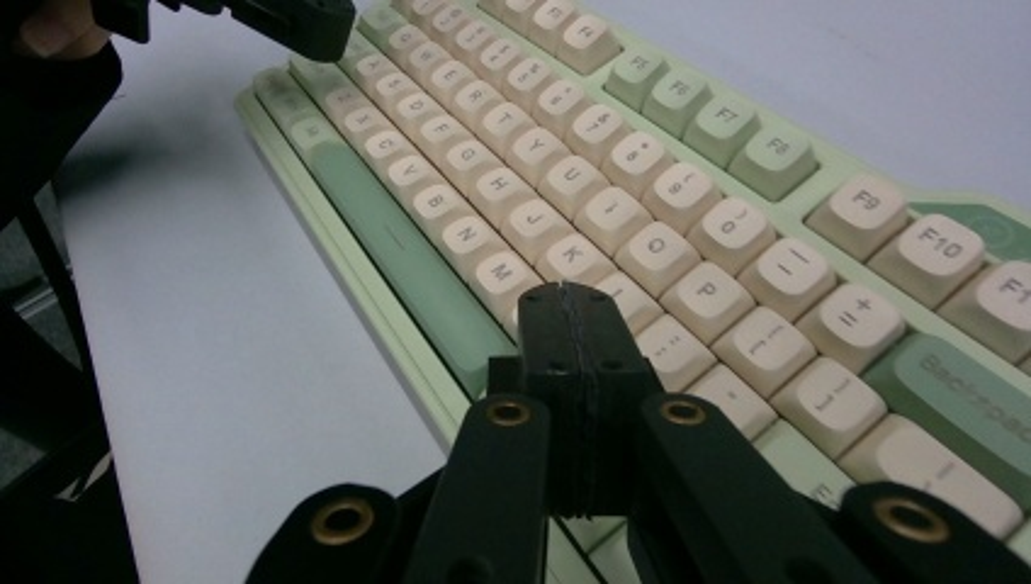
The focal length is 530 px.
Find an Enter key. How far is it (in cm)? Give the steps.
Position in the image: (934, 385)
Opposite edges: (946, 443), (997, 376)
Apparent span = √((997 - 946)² + (443 - 376)²) = 84 px
Physical span ≈ 1.8 cm
Distance = focal length × physical span / apparent span = 530 × 1.8 / 84 = 11.4 cm
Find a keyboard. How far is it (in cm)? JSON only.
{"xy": [514, 152], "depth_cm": 17.8}
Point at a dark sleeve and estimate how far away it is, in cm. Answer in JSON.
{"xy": [54, 91], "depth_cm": 22.7}
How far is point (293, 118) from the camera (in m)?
0.21
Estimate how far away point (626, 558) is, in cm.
10.6
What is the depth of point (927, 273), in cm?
12.4
